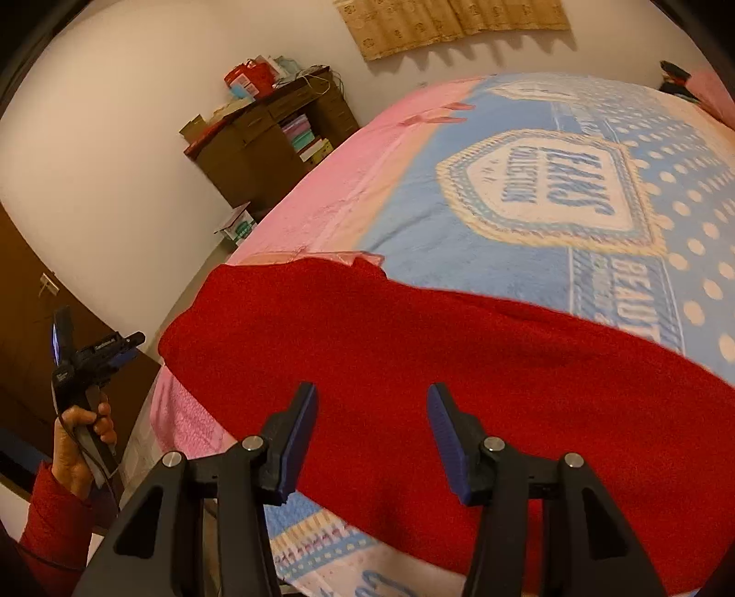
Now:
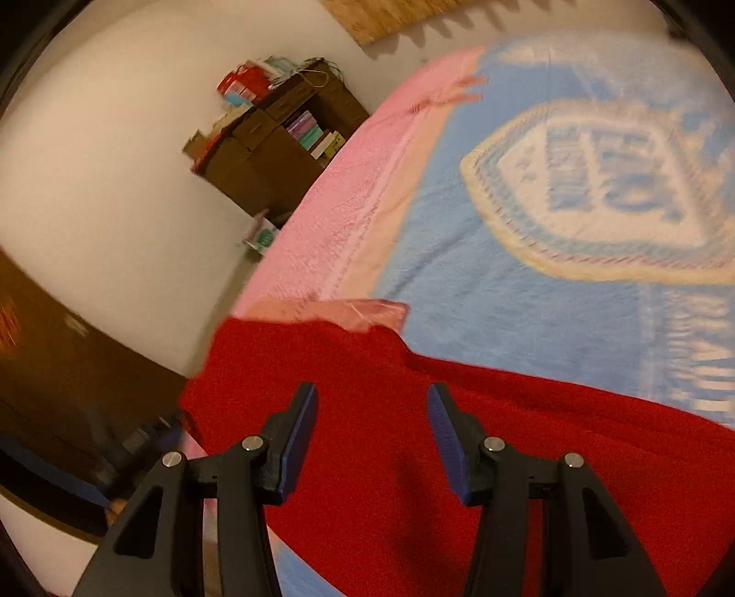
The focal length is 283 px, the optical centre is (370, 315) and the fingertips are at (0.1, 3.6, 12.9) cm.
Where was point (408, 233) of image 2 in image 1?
[389, 209]
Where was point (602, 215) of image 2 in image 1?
[544, 206]
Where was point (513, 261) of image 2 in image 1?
[467, 230]
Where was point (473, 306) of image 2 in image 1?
[434, 256]
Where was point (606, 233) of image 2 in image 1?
[545, 217]
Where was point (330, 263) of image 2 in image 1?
[321, 227]
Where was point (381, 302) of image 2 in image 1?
[363, 253]
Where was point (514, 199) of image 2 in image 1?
[475, 193]
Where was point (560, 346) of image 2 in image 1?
[499, 281]
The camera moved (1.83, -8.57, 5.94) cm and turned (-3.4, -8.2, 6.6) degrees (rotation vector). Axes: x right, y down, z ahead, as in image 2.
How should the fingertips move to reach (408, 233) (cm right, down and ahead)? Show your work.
In image 1: (389, 209)
Lens distortion: too large to triangulate
Depth by eye ≈ 30.7 cm
Right of the camera ≈ 4.4 cm
Down from the camera ≈ -9.2 cm
From the fingertips = (right, down, depth) − fingertips = (4.4, -9.2, 30.7) − (0.1, 3.6, 12.9) = (4.3, -12.8, 17.8) cm
Between the fingers? no
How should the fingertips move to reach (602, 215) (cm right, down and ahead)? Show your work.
In image 1: (544, 206)
Lens distortion: too large to triangulate
Depth by eye ≈ 18.4 cm
Right of the camera ≈ 21.7 cm
Down from the camera ≈ -9.4 cm
From the fingertips = (right, down, depth) − fingertips = (21.7, -9.4, 18.4) − (0.1, 3.6, 12.9) = (21.6, -13.0, 5.5) cm
Between the fingers? no
